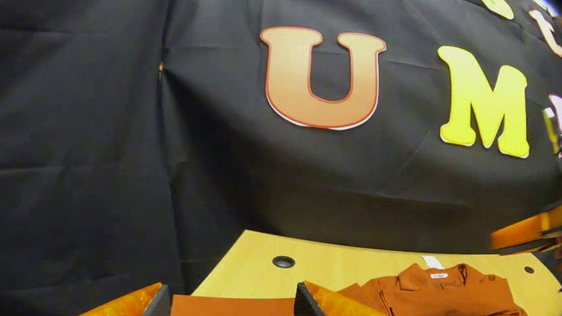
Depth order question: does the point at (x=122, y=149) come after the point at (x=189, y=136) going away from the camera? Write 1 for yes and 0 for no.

0

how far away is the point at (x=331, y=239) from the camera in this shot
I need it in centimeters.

68.3

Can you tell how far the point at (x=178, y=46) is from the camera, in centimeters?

61.5

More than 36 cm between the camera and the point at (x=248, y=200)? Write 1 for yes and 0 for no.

1

